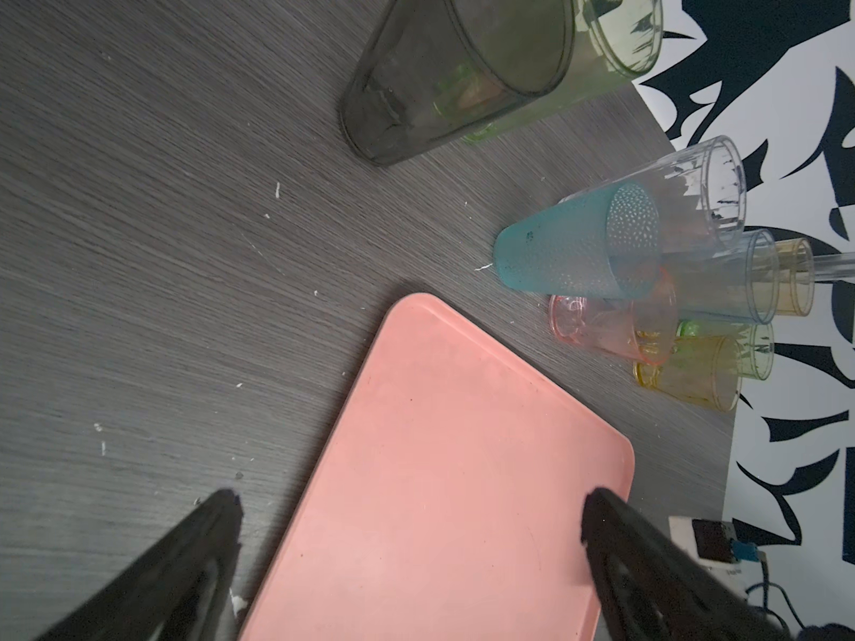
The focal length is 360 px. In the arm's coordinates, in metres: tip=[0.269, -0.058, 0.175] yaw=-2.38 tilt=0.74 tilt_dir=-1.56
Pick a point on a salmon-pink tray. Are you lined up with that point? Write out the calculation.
Salmon-pink tray: at (433, 539)
Going straight down, the gripper lands at: (271, 401)
Gap right in the picture ≈ 0.129 m
Gap up in the picture ≈ -0.121 m
Picture right, in the arm's axes = (cos(yaw), sin(yaw)) = (cos(-2.38), sin(-2.38)) = (-0.724, -0.690)
Picture up, in the arm's axes = (-sin(yaw), cos(yaw)) = (0.690, -0.724)
Move = gap right × picture right + gap up × picture up = 0.129 × (-0.724, -0.690) + (-0.121) × (0.690, -0.724) = (-0.177, -0.001) m
Target = tip + move = (0.269, -0.058) + (-0.177, -0.001) = (0.092, -0.059) m
Distance to move = √((-0.177)² + (-0.001)²) = 0.177 m
Lined up (within 0.02 m)? 0.177 ≥ 0.02, so no
